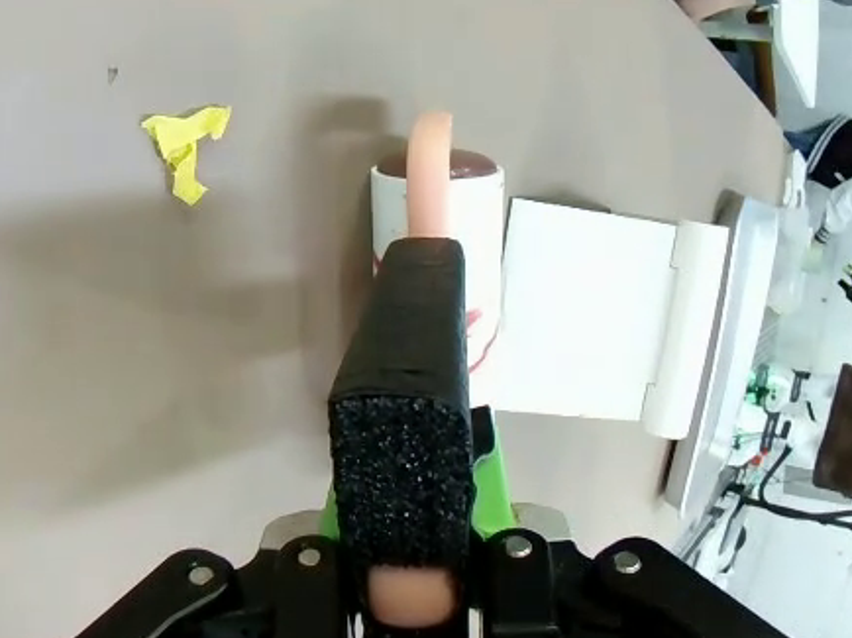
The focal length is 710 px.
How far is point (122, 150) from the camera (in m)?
0.178
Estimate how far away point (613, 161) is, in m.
0.425
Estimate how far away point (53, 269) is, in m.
0.168
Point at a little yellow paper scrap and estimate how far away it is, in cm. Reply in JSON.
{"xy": [185, 148], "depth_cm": 19.3}
